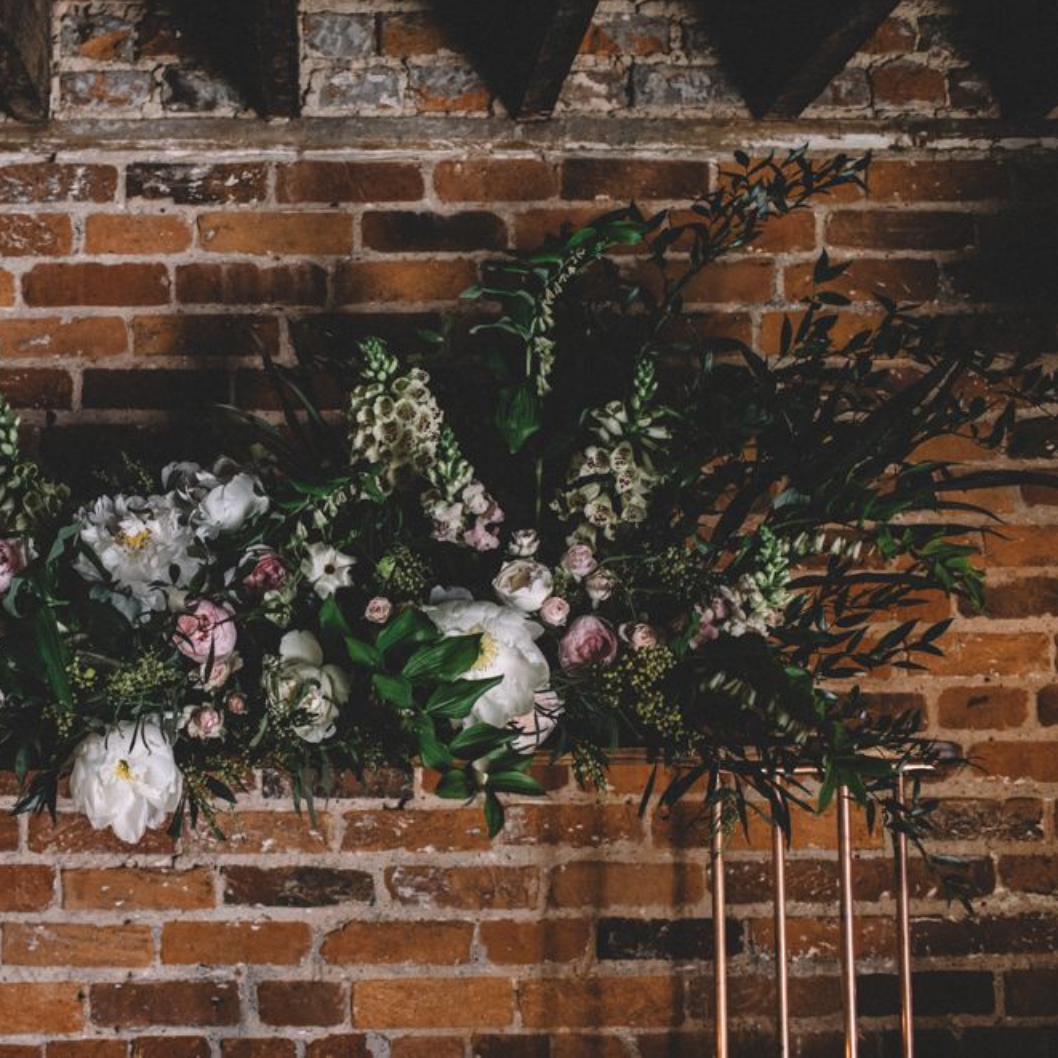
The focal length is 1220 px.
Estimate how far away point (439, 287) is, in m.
1.832
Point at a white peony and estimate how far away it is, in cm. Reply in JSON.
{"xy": [498, 657], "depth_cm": 134.9}
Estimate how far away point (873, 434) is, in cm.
143.6
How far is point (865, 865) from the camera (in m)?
1.823
